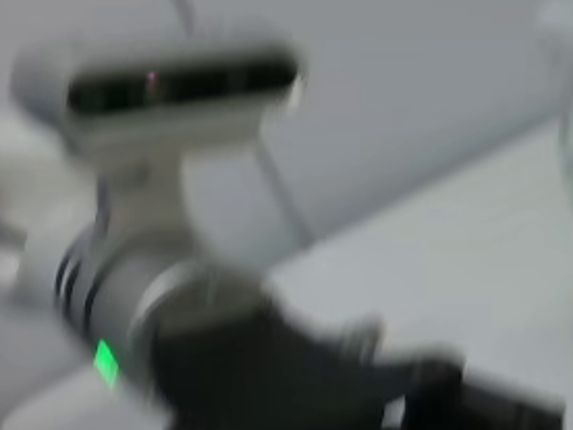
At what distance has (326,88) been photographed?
0.894 meters

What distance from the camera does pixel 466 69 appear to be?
90.8cm

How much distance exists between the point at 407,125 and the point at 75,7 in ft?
0.797

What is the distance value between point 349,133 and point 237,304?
1.569 ft

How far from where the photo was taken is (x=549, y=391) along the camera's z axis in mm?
558

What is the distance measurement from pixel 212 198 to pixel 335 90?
116 millimetres

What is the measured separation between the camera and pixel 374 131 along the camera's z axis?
0.908m

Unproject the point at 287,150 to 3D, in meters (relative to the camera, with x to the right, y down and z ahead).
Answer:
(0.001, -0.046, 0.901)

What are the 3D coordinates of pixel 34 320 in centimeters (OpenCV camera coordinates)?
(-16.8, 7.1, 88.0)

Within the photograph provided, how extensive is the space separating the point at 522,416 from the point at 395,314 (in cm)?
36.4

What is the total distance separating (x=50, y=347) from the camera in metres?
0.886

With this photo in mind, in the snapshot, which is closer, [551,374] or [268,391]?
[268,391]

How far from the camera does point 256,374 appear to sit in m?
0.393

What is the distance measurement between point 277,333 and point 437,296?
0.311 m

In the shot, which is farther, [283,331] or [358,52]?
[358,52]

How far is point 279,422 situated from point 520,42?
603mm

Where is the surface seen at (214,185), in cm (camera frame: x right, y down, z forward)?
(-5.0, -2.1, 90.0)

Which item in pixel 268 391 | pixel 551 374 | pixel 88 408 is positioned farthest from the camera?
pixel 88 408

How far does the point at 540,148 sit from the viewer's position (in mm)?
880

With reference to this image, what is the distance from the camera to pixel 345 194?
0.916 meters

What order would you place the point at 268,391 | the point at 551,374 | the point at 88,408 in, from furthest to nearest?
the point at 88,408, the point at 551,374, the point at 268,391

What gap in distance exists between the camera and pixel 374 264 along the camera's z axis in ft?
2.686

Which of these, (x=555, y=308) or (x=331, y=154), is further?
(x=331, y=154)
